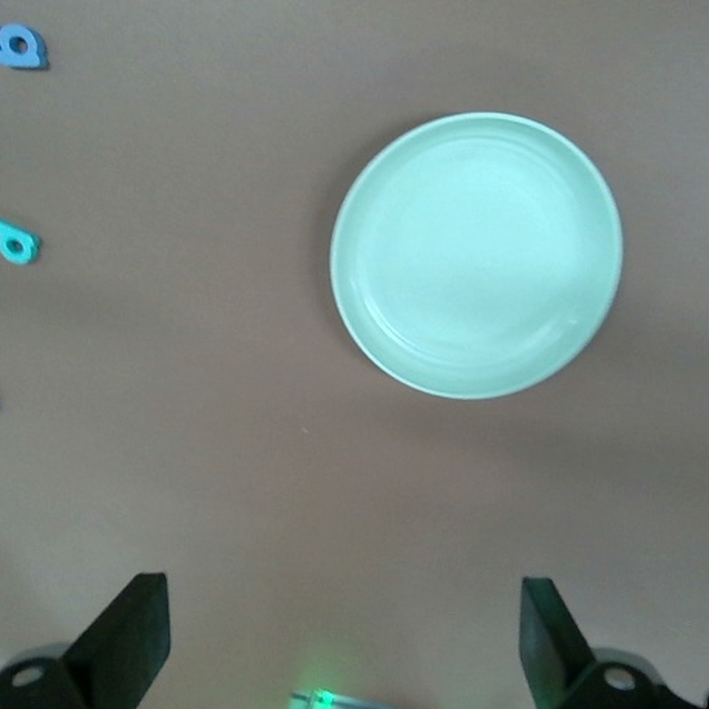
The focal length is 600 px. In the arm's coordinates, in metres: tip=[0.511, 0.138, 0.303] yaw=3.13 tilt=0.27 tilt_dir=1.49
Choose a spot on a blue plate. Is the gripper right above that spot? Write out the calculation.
Blue plate: at (476, 243)
Spot straight below the gripper: (377, 303)
Offset right in the picture ~ 0.072 m
Offset up in the picture ~ 0.043 m
Picture right, in the arm's axes = (cos(yaw), sin(yaw)) = (cos(3.13), sin(3.13)) = (-1.000, 0.012)
Picture up, in the arm's axes = (-sin(yaw), cos(yaw)) = (-0.012, -1.000)
Move = offset right * picture right + offset up * picture up = 0.072 * (-1.000, 0.012) + 0.043 * (-0.012, -1.000) = (-0.073, -0.042) m
New position = tip + move = (0.511, 0.138) + (-0.073, -0.042) = (0.438, 0.096) m
Distance to move = sqrt((-0.073)**2 + (-0.042)**2) = 0.084 m
Lined up (within 0.02 m)? 0.084 >= 0.02, so no
